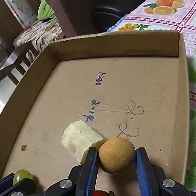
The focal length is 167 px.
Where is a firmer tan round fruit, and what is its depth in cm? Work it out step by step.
Location: (117, 155)
Endpoints: (114, 137), (120, 171)
Span in the image = sqrt((120 - 114)^2 + (171 - 137)^2) = 35 px
Real span ≈ 2.5 cm
Distance from the camera = focal length * real span / span in the image = 167 * 2.5 / 35 = 11.9 cm
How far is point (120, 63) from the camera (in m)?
0.21
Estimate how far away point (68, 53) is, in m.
0.24
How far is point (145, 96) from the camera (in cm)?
17.2
